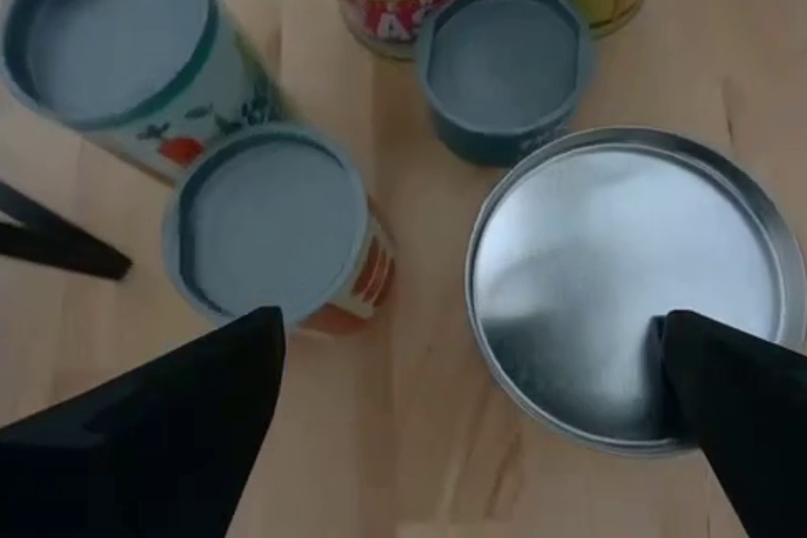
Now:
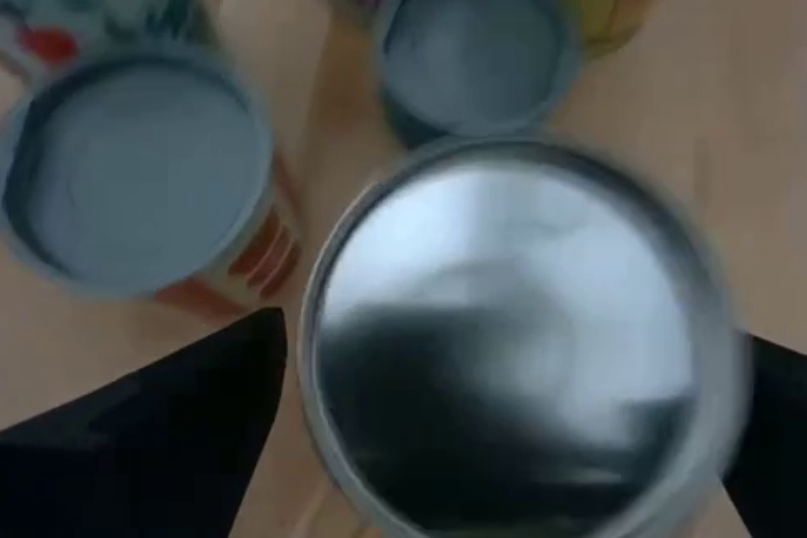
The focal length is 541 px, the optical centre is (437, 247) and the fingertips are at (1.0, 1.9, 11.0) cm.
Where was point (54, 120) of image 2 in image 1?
[196, 204]
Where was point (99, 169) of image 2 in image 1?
[237, 233]
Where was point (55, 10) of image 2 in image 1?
[182, 123]
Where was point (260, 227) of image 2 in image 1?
[368, 252]
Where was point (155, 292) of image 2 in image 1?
[300, 321]
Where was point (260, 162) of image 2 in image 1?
[358, 200]
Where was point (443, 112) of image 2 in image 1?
[487, 120]
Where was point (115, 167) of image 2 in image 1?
[249, 229]
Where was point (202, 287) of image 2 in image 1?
[336, 310]
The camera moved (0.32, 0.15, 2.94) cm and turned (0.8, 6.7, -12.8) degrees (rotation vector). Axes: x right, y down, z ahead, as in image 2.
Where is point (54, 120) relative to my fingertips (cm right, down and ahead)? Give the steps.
Same point in image 1: (196, 204)
Lens distortion: small
Corrected for the turn = (196, 204) rotated by (-0.8, -6.7, 12.8) degrees = (133, 146)
Parallax in x = 133 - 54 = 79 px
Pixels from centre = 133 - 437 = -304 px
Depth = (focal length · move right - pixels from centre · move ahead) / parallax = (541 · 0.32 - (-304) · 2.94) / 79 = (173.12 - (-893.76)) / 79 = 1066.88 / 79 = 13.5 cm
Right of the camera = (x - centre x) · depth / focal length = (54 - 437) · 13.5 / 541 = -9.6 cm
Down from the camera = (y - centre y) · depth / focal length = (120 - 247) · 13.5 / 541 = -3.2 cm
Offset = (right, down, depth) - fingertips = (-9.6, -3.2, 13.5) - (1.0, 1.9, 11.0) = (-10.6, -5.1, 2.5) cm
Between the fingers? no
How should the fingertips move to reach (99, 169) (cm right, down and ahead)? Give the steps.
Same point in image 1: (237, 233)
Lens distortion: small
Corrected for the turn = (237, 233) rotated by (-0.8, -6.7, 12.8) degrees = (170, 186)
Parallax in x = 170 - 99 = 71 px
Pixels from centre = 170 - 437 = -267 px
Depth = (focal length · move right - pixels from centre · move ahead) / parallax = (541 · 0.32 - (-267) · 2.94) / 71 = (173.12 - (-784.98)) / 71 = 958.1 / 71 = 13.5 cm
Right of the camera ≈ -8.6 cm
Down from the camera ≈ -2.0 cm
Offset = (right, down, depth) - fingertips = (-8.6, -2.0, 13.5) - (1.0, 1.9, 11.0) = (-9.6, -3.9, 2.5) cm
Between the fingers? no
